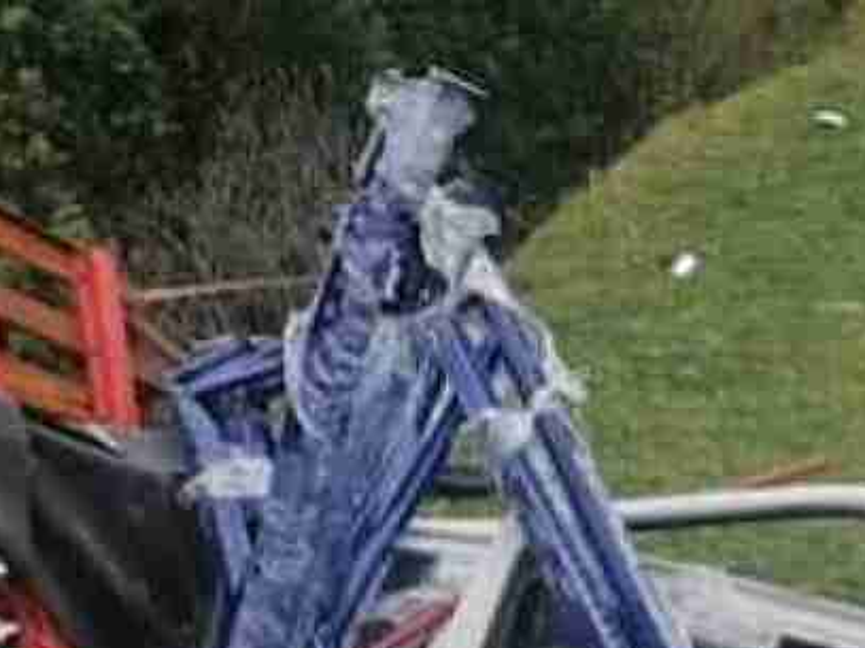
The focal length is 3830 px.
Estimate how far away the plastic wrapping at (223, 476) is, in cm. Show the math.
Endpoints: (185, 481), (272, 481)
Physical span ~ 13.8 cm
Apparent span = 272 - 185 = 87 px
Distance from the camera = focal length * physical span / apparent span = 3830 * 13.8 / 87 = 607.5 cm
